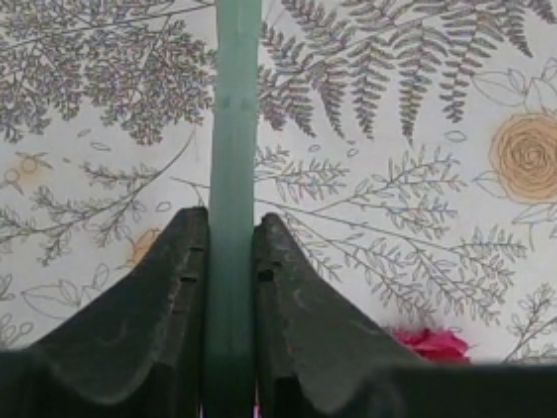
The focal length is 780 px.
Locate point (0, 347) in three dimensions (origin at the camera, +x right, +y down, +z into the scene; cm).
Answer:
(-12.1, 6.0, 33.9)

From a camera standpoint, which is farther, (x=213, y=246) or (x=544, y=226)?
(x=544, y=226)

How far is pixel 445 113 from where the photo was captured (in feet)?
1.13

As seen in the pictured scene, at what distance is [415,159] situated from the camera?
0.34 m

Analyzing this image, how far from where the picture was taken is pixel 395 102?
1.129 feet

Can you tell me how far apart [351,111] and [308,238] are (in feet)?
0.19

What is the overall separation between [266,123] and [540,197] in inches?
4.90

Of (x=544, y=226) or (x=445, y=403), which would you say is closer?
(x=445, y=403)

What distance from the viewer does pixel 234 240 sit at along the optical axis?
0.14 meters

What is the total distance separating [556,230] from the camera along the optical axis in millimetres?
347

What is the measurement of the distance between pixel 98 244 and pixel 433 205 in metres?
0.15

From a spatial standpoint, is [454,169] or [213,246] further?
[454,169]

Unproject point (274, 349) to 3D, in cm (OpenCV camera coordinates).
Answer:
(-0.1, 1.6, 8.9)

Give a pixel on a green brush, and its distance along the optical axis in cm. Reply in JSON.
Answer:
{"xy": [236, 4], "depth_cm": 15.0}

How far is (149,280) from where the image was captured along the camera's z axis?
10.8 centimetres

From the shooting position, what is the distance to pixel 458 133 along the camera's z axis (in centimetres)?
34.5

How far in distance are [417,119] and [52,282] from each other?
176mm

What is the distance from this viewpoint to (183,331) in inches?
3.69
